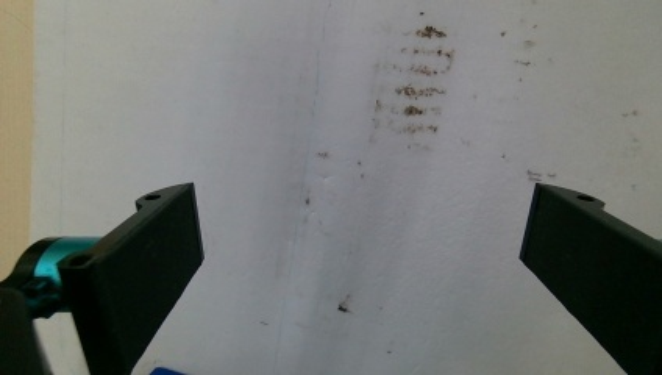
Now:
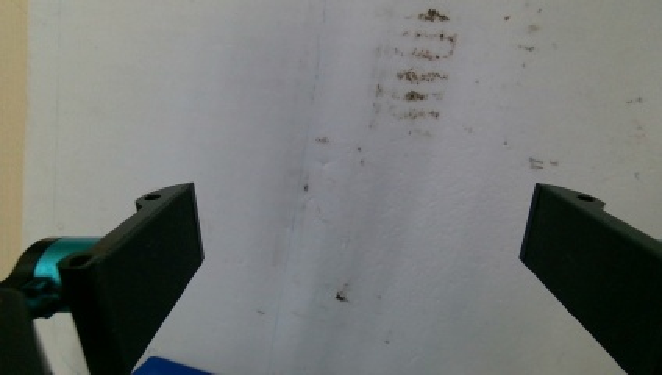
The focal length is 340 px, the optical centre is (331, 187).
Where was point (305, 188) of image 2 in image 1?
[306, 201]
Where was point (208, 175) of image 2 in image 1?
[210, 188]
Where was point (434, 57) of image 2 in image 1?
[432, 72]
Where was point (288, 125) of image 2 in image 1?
[289, 140]
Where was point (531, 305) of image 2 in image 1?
[531, 315]
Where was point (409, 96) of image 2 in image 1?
[408, 110]
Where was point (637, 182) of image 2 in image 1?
[634, 193]
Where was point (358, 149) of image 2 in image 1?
[358, 163]
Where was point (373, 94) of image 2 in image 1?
[373, 109]
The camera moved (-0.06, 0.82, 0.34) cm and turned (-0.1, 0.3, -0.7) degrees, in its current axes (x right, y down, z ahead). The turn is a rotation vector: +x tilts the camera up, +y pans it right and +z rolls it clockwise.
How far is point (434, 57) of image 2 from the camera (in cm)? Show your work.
Match in image 1: (432, 72)
Lens distortion: small
Corrected for the turn = (432, 72) rotated by (0.1, -0.3, 0.7) degrees = (432, 73)
Shift in y = 73 − 57 = 16 px
Pixels from centre = 73 − 187 = -114 px
Depth = (focal length × move down − pixels from centre × move ahead) ÷ shift = (340 × 0.82 − (-114) × 0.34) ÷ 16 = (278.8 − (-38.76)) ÷ 16 = 317.56 ÷ 16 = 19.8 cm
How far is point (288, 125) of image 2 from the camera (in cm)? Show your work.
Match in image 1: (289, 140)
Lens distortion: small
Corrected for the turn = (289, 140) rotated by (0.1, -0.3, 0.7) degrees = (288, 139)
Shift in y = 139 − 125 = 14 px
Pixels from centre = 139 − 187 = -48 px
Depth = (focal length × move down − pixels from centre × move ahead) ÷ shift = (340 × 0.82 − (-48) × 0.34) ÷ 14 = (278.8 − (-16.32)) ÷ 14 = 295.12 ÷ 14 = 21.1 cm
